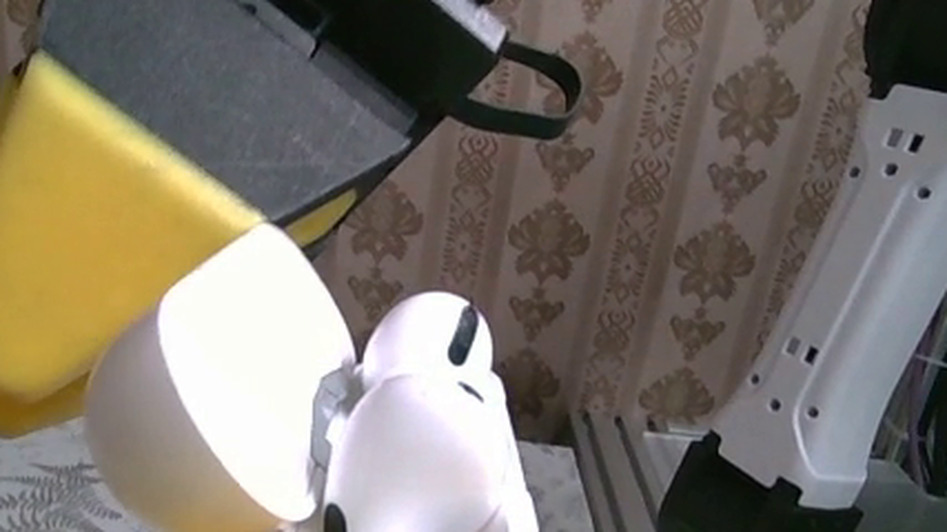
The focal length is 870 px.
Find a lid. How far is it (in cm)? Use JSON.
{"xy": [200, 395], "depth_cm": 6.4}
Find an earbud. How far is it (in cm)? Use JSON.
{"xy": [433, 329], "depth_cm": 8.0}
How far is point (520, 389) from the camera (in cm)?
78.0
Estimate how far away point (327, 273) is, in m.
0.747
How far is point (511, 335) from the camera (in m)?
0.761
